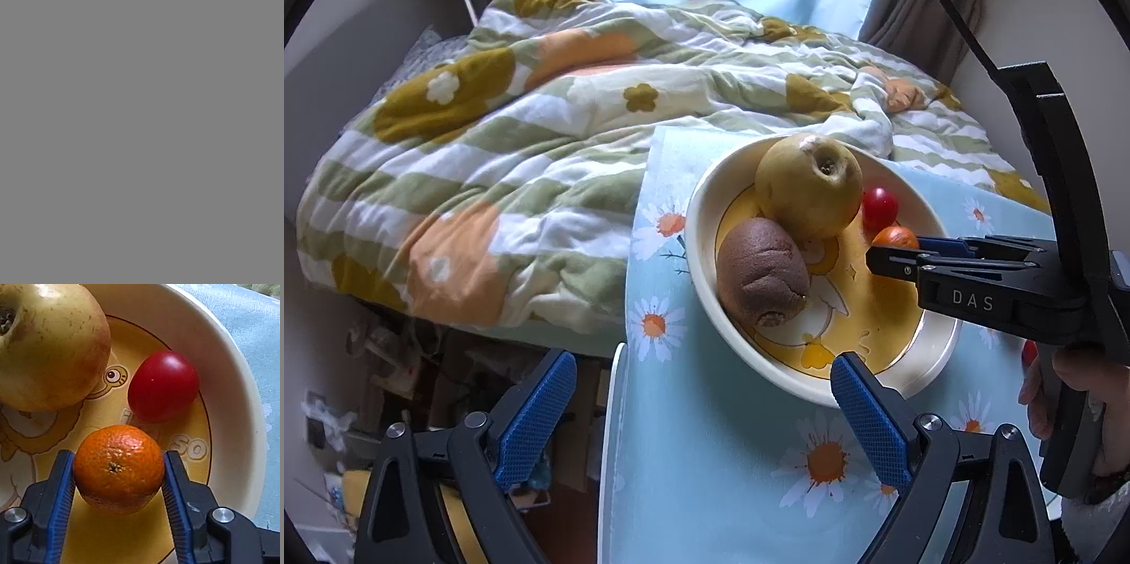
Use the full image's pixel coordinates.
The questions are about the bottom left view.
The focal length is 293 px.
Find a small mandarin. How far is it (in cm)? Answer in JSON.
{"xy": [117, 467], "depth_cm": 10.2}
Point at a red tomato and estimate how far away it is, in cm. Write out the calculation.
Location: (162, 386)
Edge pixels: (141, 421), (184, 356)
Apparent size = sqrt((184 - 141)^2 + (421 - 356)^2) = 78 px
Physical size ≈ 3.6 cm
Distance from the camera = focal length * physical size / apparent size = 293 * 3.6 / 78 = 13.5 cm
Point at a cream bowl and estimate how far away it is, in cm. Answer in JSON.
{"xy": [247, 404], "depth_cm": 11.3}
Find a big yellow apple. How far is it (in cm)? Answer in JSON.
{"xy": [36, 337], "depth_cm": 10.9}
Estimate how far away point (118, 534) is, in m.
0.125
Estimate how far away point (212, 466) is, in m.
0.127
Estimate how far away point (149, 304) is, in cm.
15.1
